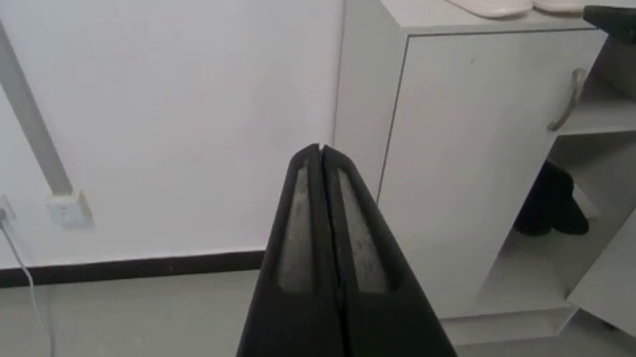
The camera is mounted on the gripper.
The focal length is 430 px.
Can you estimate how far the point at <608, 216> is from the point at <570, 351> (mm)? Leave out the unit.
358

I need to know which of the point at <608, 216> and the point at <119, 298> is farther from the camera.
point at <119, 298>

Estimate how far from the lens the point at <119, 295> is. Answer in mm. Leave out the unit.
910

